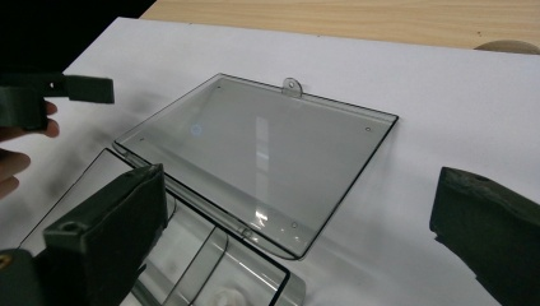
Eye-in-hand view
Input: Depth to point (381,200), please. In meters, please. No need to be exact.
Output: That's 0.17 meters.
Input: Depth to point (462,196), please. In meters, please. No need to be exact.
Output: That's 0.07 meters.
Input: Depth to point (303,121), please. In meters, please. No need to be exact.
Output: That's 0.22 meters.
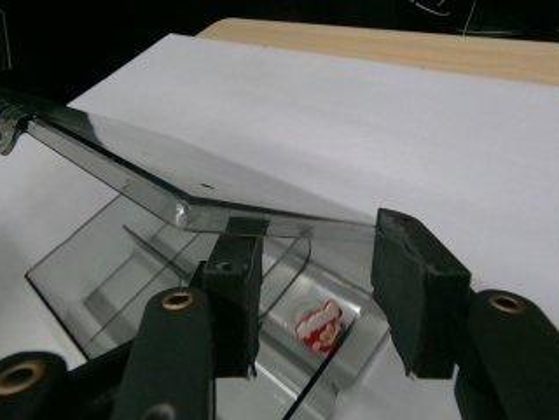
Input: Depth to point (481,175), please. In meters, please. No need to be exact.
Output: That's 0.24 meters.
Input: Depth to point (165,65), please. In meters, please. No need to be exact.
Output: That's 0.50 meters.
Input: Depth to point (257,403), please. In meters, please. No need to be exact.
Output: That's 0.18 meters.
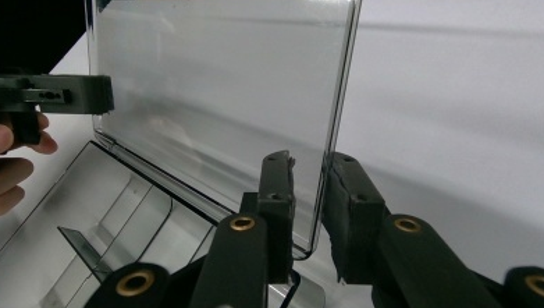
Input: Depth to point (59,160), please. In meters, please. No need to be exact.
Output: That's 0.31 meters.
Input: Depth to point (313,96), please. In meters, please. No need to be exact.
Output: That's 0.09 meters.
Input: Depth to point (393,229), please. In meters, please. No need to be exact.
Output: That's 0.06 meters.
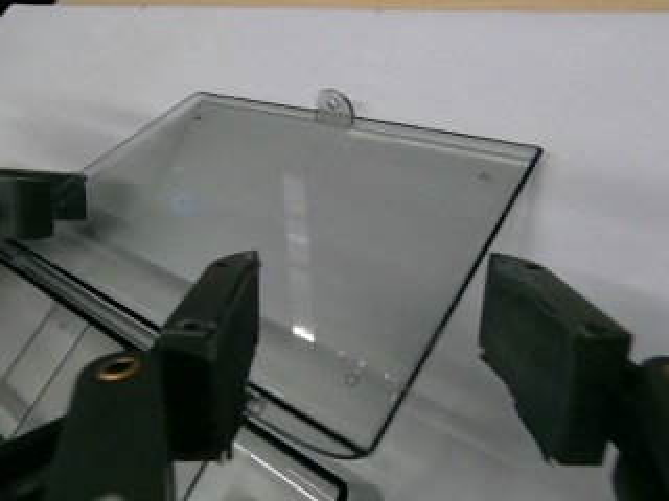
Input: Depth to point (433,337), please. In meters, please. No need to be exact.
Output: That's 0.15 meters.
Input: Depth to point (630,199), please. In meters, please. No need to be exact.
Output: That's 0.15 meters.
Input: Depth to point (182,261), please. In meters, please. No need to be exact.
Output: That's 0.20 meters.
